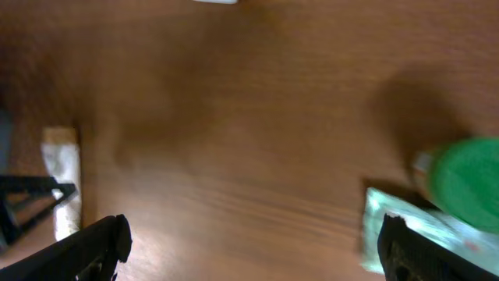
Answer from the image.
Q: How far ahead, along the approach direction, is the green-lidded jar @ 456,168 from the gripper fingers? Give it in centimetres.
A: 8
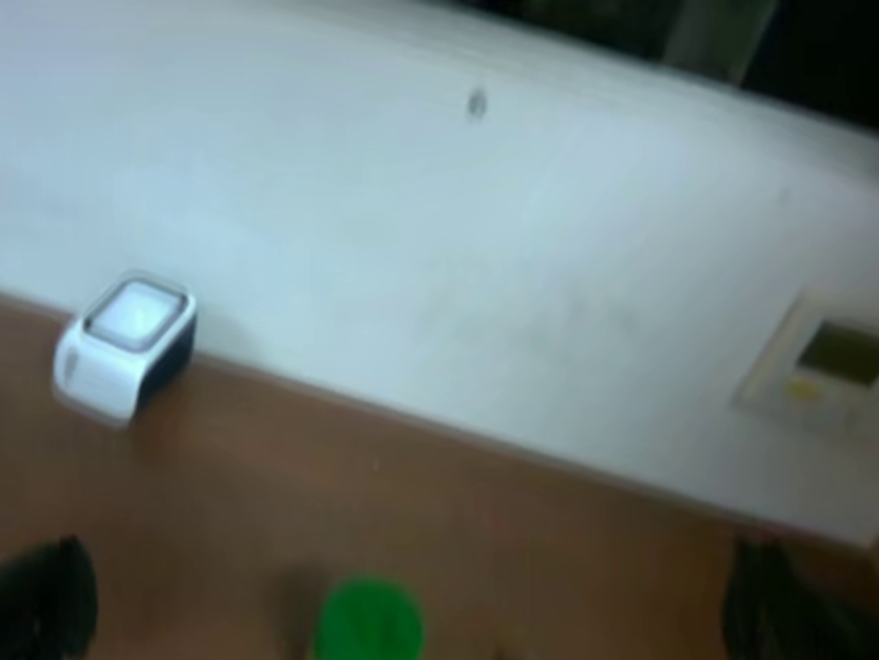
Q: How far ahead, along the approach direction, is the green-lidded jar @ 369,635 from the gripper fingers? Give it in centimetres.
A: 20
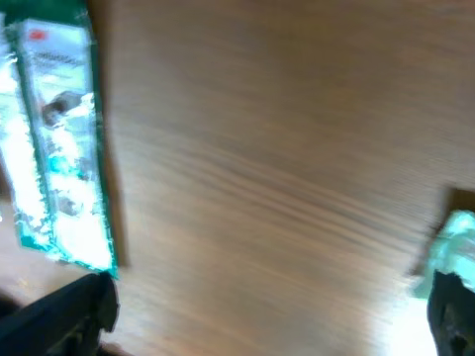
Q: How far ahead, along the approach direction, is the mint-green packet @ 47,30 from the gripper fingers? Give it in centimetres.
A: 21
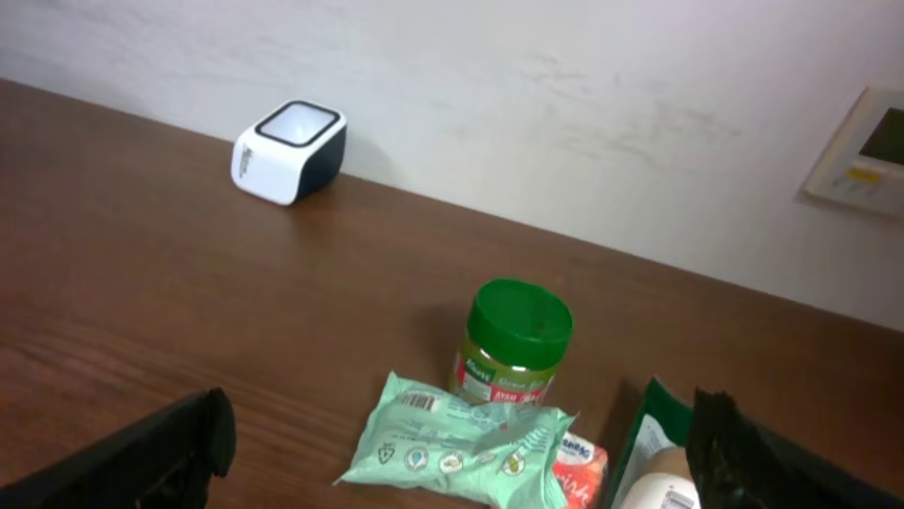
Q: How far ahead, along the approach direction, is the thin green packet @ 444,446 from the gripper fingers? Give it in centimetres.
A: 11
